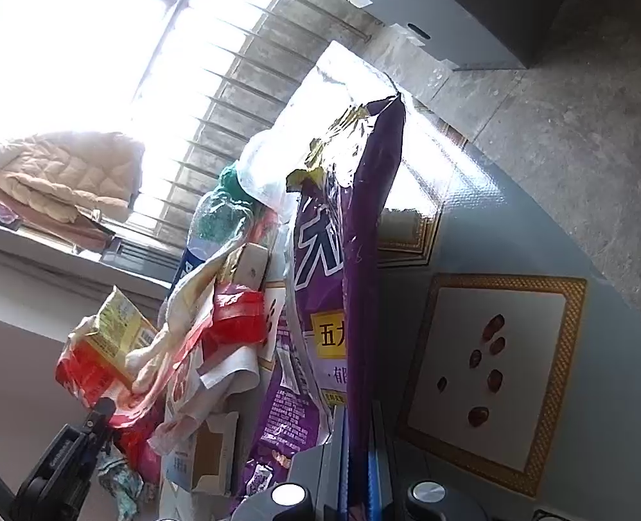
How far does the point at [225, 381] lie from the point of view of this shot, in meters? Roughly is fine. 0.27 meters
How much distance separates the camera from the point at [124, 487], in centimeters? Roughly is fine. 111 centimeters
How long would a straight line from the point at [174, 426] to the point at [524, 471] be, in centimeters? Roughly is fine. 28 centimeters
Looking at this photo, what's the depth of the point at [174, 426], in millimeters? 291 millimeters
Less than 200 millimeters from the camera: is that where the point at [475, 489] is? yes
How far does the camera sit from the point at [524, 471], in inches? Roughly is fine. 3 inches
